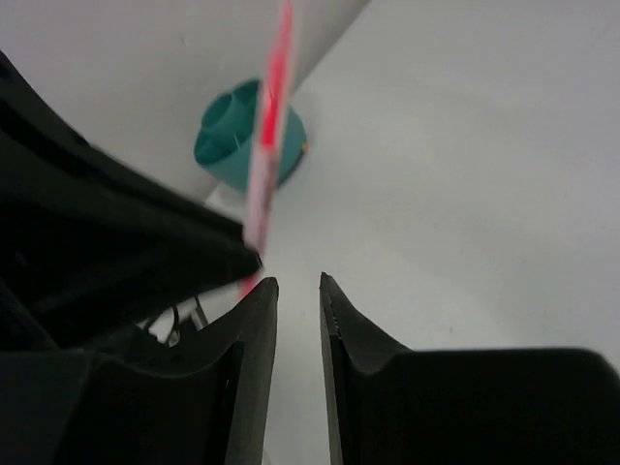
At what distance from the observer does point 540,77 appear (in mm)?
371

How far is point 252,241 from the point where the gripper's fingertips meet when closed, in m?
0.026

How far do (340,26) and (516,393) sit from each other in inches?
28.33

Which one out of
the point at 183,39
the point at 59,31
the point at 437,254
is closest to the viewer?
the point at 437,254

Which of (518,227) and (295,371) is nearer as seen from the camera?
(518,227)

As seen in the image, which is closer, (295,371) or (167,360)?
(167,360)

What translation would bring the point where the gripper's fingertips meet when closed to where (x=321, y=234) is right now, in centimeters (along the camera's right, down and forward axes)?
(1.6, -1.9, 30.9)

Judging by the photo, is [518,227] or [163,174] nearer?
[518,227]

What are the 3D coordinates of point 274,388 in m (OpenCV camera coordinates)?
(-0.039, 0.162, 0.403)

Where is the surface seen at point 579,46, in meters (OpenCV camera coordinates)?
(0.255, -0.179, 0.361)

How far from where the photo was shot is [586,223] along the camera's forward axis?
11.51 inches

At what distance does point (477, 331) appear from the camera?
30.7 centimetres

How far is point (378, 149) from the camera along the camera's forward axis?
462 millimetres

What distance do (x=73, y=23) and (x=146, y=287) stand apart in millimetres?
514

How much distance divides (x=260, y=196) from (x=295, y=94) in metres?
0.530

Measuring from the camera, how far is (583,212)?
29.7 cm

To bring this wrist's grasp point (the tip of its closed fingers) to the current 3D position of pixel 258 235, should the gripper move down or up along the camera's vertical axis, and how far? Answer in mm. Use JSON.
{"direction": "up", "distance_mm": 19}

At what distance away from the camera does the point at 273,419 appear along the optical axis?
0.387 m

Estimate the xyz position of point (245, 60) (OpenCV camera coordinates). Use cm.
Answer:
(-10.6, -27.9, 60.8)

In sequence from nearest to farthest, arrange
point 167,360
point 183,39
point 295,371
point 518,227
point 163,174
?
point 167,360, point 518,227, point 295,371, point 183,39, point 163,174

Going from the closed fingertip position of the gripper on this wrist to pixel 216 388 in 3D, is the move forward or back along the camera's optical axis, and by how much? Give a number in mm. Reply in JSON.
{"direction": "back", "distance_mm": 83}

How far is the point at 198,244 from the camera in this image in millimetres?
144

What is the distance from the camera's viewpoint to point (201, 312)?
529 millimetres

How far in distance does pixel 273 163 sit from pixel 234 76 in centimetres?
53.7

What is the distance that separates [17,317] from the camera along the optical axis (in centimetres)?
12.8

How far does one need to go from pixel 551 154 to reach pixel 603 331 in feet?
0.512

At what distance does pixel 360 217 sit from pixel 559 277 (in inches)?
8.01
